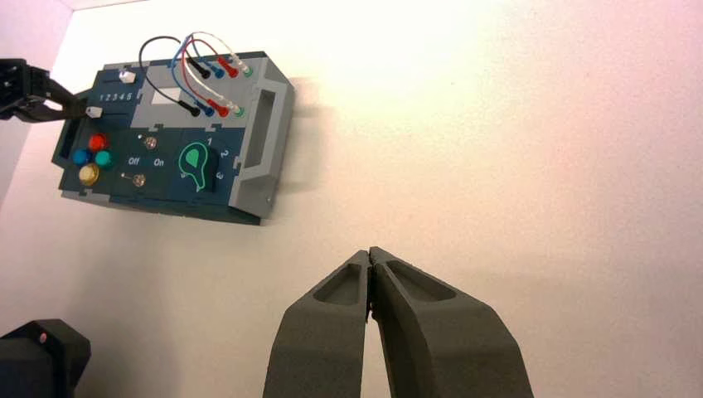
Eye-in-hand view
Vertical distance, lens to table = 422 mm
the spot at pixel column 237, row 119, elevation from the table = 86 mm
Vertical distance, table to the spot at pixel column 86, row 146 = 86 mm
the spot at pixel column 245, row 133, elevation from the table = 86 mm
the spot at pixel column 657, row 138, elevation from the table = 0 mm
